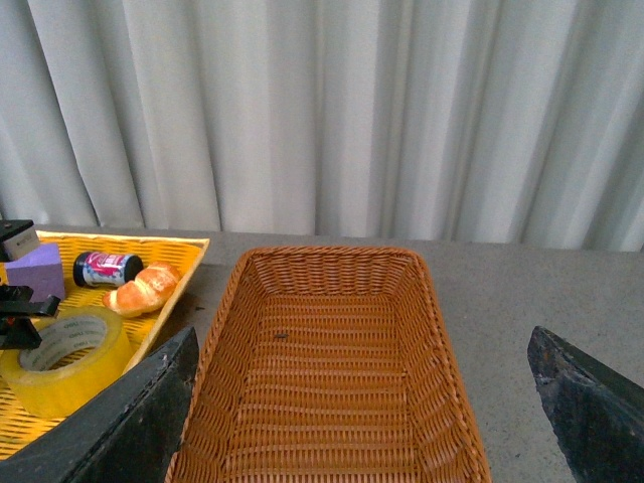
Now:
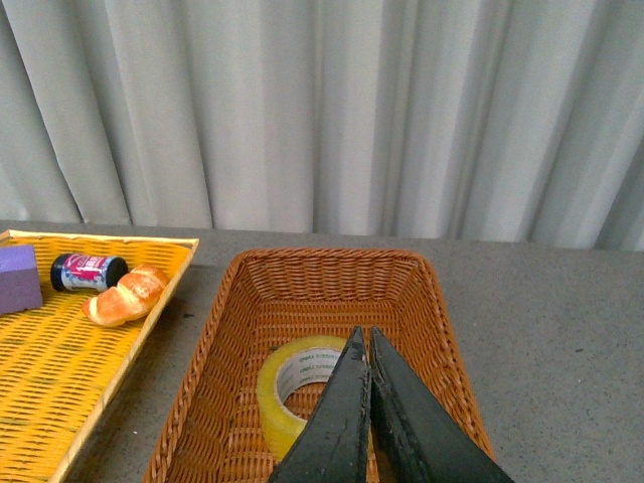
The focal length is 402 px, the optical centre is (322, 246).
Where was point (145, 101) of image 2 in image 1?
[160, 111]
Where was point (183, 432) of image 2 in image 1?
[198, 402]
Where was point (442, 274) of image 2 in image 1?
[436, 272]
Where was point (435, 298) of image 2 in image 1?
[427, 289]
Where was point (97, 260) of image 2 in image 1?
[115, 257]
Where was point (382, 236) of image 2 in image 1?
[381, 238]
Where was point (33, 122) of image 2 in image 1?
[57, 131]
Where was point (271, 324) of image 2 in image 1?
[276, 315]
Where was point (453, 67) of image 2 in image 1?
[444, 80]
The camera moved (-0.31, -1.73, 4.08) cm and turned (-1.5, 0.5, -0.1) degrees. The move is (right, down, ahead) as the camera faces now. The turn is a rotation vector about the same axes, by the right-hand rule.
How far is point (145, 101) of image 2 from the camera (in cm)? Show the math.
In image 1: (160, 111)
Lens distortion: small
With the camera's turn undone = (160, 111) rotated by (1.5, -0.5, 0.1) degrees = (155, 98)
Disparity in x = 155 - 145 = 10 px
Pixels from centre = 155 - 322 = -167 px
Depth = (focal length · move right - pixels from centre · move ahead) / disparity = (402 · (-0.31) - (-167) · 4.08) / 10 = (-124.62 - (-681.36)) / 10 = 556.74 / 10 = 55.7 cm
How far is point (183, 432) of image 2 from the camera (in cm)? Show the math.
In image 1: (198, 402)
Lens distortion: small
With the camera's turn undone = (198, 402) rotated by (1.5, -0.5, 0.1) degrees = (195, 390)
Disparity in y = 390 - 432 = -42 px
Pixels from centre = 390 - 246 = 144 px
Depth = (focal length · move down - pixels from centre · move ahead) / disparity = (402 · (-1.73) - 144 · 4.08) / (-42) = (-695.46 - 587.52) / (-42) = -1282.98 / (-42) = 30.5 cm
